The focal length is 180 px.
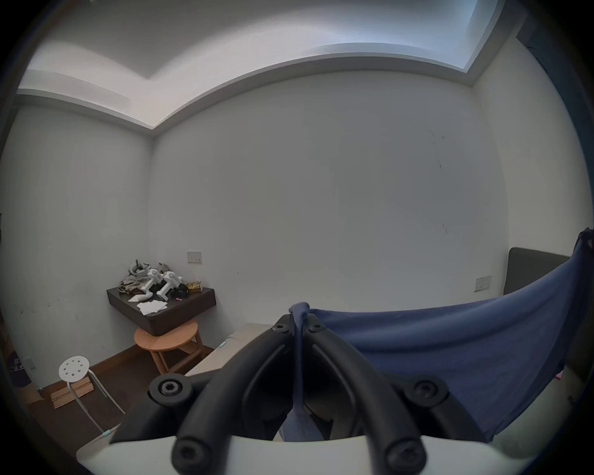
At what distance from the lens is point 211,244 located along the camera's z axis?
125.7cm

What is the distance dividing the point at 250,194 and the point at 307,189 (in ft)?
1.283

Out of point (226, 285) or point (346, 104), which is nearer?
point (346, 104)

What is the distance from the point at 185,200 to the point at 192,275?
0.640 meters

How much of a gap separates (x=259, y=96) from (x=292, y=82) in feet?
0.917

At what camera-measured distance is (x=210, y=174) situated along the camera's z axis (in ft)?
4.040

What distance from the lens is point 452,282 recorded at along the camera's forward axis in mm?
841

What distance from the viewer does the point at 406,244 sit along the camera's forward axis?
92.2 centimetres

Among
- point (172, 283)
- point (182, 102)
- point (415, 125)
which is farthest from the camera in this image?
point (182, 102)

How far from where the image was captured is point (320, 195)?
3.405ft

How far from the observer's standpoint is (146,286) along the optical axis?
100.0cm

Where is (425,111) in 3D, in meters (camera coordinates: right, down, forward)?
(0.877, -0.871, 0.811)

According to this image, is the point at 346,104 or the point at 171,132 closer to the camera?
the point at 346,104

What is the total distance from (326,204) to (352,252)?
1.052 feet

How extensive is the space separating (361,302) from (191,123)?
2065 millimetres

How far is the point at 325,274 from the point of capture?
1055mm

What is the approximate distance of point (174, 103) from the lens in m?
1.241

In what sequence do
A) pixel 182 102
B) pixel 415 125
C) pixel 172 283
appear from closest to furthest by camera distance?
1. pixel 415 125
2. pixel 172 283
3. pixel 182 102

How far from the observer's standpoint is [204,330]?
1.357 m

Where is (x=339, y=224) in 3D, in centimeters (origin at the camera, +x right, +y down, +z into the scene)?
(24.6, -7.7, 101.8)

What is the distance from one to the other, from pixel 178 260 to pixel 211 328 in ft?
2.193

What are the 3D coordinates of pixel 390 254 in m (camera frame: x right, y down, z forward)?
(0.542, 0.099, 0.951)
